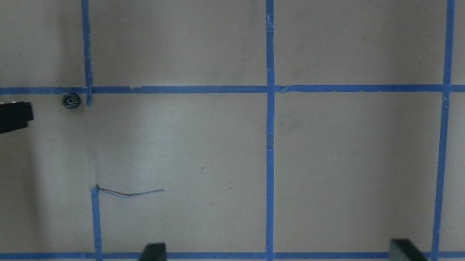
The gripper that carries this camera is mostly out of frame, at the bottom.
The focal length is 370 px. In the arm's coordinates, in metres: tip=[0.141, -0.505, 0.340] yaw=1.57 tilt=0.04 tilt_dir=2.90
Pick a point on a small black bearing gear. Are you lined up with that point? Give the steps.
Small black bearing gear: pixel (71, 100)
Going straight down, the gripper lands at: (257, 144)
Gap right in the image ≈ -0.250 m
Gap up in the image ≈ 0.069 m
Image right, in the arm's axes = (cos(yaw), sin(yaw)) = (cos(1.57), sin(1.57)) = (0.001, 1.000)
Image up, in the arm's axes = (-sin(yaw), cos(yaw)) = (-1.000, 0.001)
Move = gap right × image right + gap up × image up = -0.250 × (0.001, 1.000) + 0.069 × (-1.000, 0.001) = (-0.069, -0.250) m
New position = tip + move = (0.141, -0.505) + (-0.069, -0.250) = (0.072, -0.755) m
Length of the move = √((-0.069)² + (-0.250)²) = 0.259 m
Lined up (within 0.02 m)? 0.259 ≥ 0.02, so no
